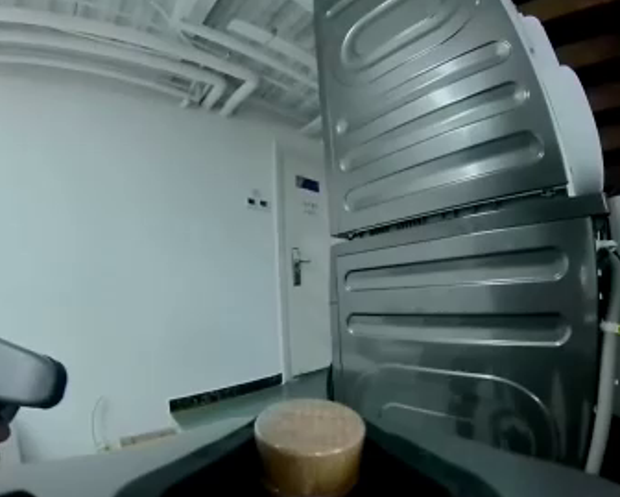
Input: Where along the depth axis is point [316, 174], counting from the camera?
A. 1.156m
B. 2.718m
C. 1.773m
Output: B
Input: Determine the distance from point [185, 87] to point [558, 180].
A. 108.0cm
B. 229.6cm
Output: B
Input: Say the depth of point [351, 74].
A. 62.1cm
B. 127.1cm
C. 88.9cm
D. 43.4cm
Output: A
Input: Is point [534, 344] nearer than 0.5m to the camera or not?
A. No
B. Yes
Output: B
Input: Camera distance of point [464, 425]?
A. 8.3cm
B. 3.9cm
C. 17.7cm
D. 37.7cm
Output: D
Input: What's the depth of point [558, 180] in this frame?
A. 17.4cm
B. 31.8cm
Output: B
